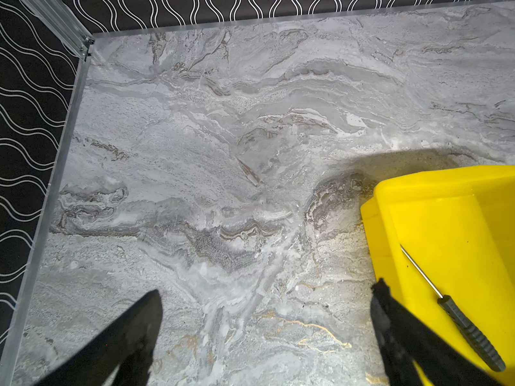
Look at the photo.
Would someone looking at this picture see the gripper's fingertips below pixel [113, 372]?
Nope.

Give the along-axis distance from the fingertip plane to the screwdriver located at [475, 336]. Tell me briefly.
Close to 7.8 cm.

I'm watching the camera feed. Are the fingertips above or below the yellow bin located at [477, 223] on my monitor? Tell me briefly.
In the photo, the fingertips are below the yellow bin located at [477, 223].

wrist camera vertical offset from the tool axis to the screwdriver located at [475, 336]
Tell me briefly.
15.6 cm down in the tool frame.

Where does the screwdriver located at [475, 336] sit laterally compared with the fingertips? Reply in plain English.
22.4 cm right to line up with the screwdriver located at [475, 336].

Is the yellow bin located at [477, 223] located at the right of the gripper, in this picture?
yep

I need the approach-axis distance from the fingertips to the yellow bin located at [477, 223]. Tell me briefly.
Around 17.5 cm to go.

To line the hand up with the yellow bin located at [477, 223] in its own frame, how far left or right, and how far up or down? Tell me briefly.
Move the gripper 27.9 cm right and 8.5 cm down.

